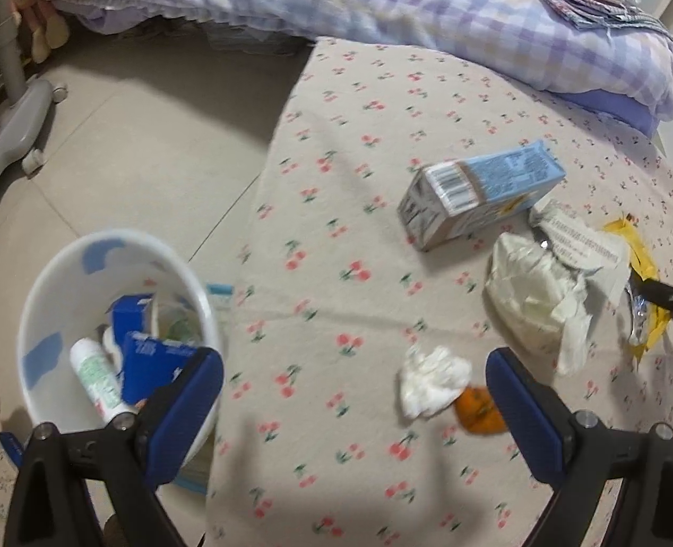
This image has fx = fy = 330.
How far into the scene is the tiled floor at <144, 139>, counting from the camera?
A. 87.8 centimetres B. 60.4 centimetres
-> B
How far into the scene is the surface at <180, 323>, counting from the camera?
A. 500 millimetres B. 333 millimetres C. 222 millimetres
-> B
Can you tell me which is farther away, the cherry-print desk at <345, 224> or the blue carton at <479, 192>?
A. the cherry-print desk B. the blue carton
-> A
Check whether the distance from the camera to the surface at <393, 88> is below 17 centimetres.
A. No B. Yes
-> A
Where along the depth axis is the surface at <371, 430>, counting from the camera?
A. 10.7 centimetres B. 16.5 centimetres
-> B
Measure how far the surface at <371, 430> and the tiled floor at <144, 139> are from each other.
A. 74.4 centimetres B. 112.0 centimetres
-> A
